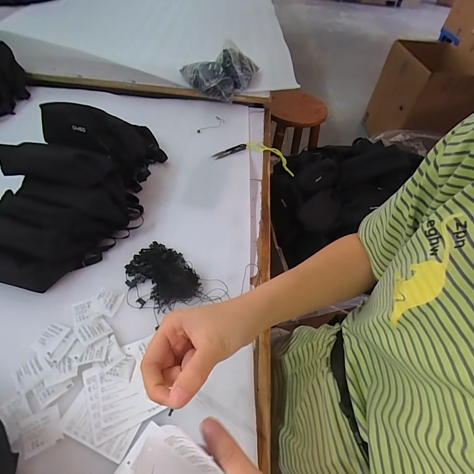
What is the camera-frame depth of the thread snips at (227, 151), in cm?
69.5
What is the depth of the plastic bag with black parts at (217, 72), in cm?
81.0
